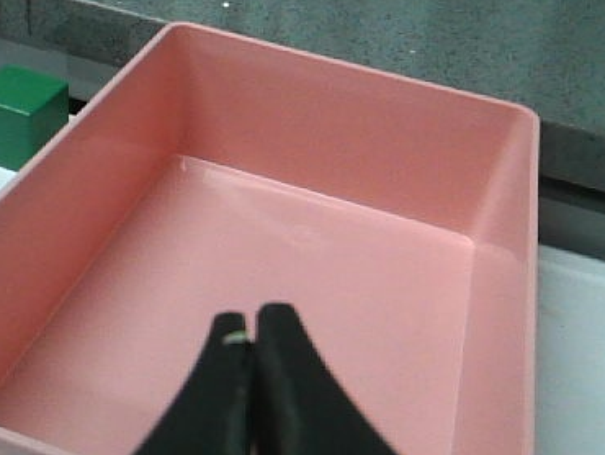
> Please give distance of the pink bin at [476, 128] from the surface at [506, 182].
a) 1.5in
b) 0.2in
c) 0.3in
d) 0.7in
a)
> Please compute the straight-line distance between the surface at [571, 432] and the surface at [309, 269].
a) 39.1in
b) 21.5in
c) 6.5in
d) 11.8in
c)
> the camera and the pink bin at [476, 128] less than 9in apart?
a) Yes
b) No
b)
> The surface at [221, 136] — depth?
a) 38.0in
b) 12.2in
c) 21.5in
c)
> Please determine how far apart the surface at [221, 136] and the surface at [538, 400] are.
a) 35.1in
b) 10.1in
c) 18.9in
b)
> quick q: the surface at [439, 360] farther from cam than the surface at [450, 241]?
a) No
b) Yes
a)
> How far into the scene is the surface at [309, 269], counting from the camera?
a) 19.3in
b) 11.0in
a)
> depth of the surface at [571, 432]
a) 3.6in
b) 7.8in
c) 1.6in
d) 17.0in
d)
